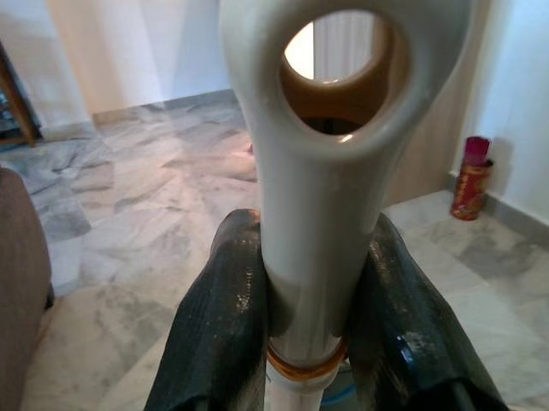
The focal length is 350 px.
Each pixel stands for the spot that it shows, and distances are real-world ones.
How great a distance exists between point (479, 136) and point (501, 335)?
2.134 feet

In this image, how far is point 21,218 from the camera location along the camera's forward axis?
89.3 centimetres

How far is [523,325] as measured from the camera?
0.918 metres

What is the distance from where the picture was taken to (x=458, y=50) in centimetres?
6.0

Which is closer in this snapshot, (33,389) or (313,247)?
(313,247)

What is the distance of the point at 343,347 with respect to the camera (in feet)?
0.261

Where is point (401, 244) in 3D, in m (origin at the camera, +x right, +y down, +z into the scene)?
(0.024, 0.008, 0.069)

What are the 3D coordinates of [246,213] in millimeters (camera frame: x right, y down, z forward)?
(-7, 2, 82)

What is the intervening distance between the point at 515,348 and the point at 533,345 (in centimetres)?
4.7

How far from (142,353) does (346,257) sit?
1024 millimetres

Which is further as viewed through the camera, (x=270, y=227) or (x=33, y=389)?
(x=33, y=389)

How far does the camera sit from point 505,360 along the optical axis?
0.858 meters

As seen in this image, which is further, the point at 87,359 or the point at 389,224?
the point at 87,359

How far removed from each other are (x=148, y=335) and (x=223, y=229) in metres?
1.026

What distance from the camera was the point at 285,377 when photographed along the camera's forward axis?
9.0 centimetres

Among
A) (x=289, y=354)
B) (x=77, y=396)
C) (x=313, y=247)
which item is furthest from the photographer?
(x=77, y=396)

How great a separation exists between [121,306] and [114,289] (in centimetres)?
8.6

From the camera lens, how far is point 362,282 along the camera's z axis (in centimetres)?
6.9

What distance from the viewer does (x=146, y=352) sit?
933mm

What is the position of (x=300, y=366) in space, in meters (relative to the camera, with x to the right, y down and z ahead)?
(0.006, 0.040, 0.087)

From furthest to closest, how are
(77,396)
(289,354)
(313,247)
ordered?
(77,396) > (289,354) > (313,247)

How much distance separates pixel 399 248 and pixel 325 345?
0.098 feet

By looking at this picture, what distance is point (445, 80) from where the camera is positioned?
63mm
